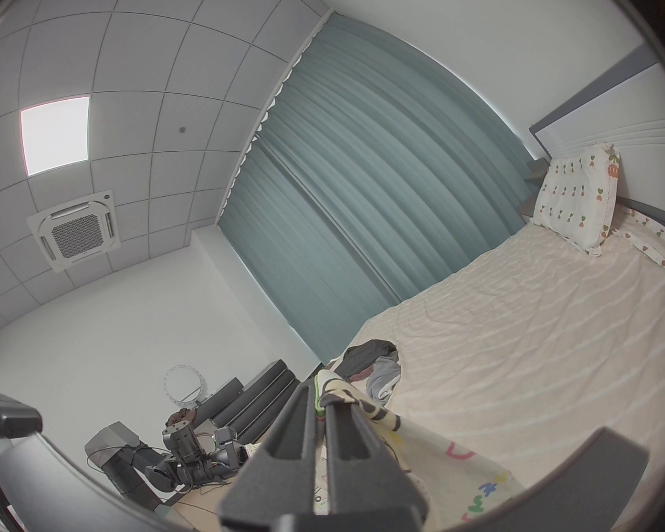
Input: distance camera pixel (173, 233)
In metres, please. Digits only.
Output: 2.48
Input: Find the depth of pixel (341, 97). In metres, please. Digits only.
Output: 1.57
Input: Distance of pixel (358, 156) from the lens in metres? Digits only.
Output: 1.74
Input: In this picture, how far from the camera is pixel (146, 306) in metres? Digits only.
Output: 2.07
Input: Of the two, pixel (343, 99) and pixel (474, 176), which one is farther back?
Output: pixel (343, 99)
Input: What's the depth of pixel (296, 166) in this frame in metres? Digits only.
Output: 2.06
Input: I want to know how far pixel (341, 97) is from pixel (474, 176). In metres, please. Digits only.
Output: 1.34
